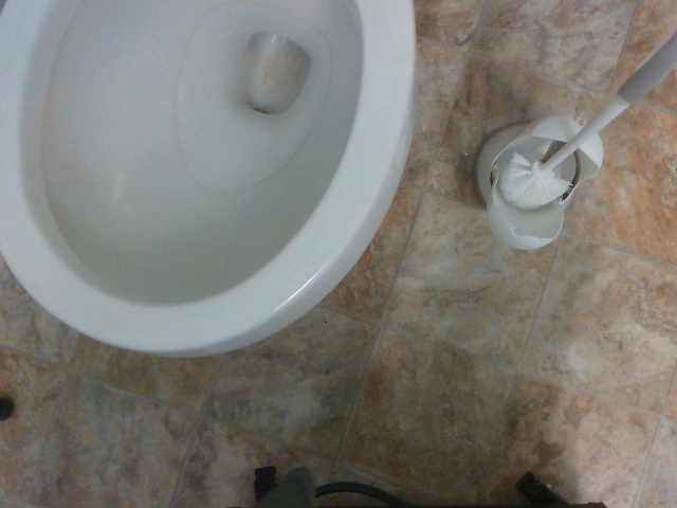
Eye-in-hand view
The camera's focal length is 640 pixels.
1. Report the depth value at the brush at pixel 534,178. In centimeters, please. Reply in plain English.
Approximately 77.3 cm.
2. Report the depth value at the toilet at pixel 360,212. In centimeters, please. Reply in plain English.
Approximately 51.8 cm.
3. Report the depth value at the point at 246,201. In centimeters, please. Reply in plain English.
Approximately 68.2 cm.
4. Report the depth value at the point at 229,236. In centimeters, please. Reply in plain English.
Approximately 64.0 cm.
